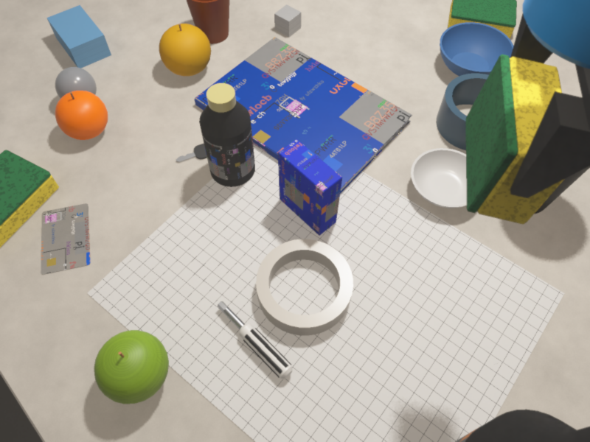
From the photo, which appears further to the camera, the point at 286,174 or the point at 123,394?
the point at 286,174

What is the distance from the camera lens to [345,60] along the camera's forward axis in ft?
2.492

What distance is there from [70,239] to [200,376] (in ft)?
0.750

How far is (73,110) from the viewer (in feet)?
2.068

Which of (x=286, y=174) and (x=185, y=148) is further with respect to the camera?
(x=185, y=148)

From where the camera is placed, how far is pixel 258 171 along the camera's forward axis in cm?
65.0

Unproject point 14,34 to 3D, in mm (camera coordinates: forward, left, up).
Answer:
(786, 429, 285)

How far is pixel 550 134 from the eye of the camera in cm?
23.9

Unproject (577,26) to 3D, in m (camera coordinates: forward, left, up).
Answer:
(0.230, -0.126, 0.087)

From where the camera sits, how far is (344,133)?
26.27 inches

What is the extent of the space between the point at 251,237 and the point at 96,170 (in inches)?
8.75

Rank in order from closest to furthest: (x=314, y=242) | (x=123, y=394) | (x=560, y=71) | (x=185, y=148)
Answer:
(x=123, y=394), (x=314, y=242), (x=185, y=148), (x=560, y=71)

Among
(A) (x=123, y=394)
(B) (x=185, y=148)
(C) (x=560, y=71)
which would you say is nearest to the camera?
(A) (x=123, y=394)

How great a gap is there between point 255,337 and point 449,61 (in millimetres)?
463

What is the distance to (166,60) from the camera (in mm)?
701

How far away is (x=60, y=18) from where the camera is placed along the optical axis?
75.1 cm

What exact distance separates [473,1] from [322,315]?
56.7 centimetres

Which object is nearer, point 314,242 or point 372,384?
point 372,384

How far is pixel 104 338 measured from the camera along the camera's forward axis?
53.5 centimetres

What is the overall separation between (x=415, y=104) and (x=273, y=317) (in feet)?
1.229

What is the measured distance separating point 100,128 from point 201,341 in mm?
312

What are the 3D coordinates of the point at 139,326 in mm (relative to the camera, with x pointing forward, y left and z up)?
(541, 163, -111)

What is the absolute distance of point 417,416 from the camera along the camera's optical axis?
495mm
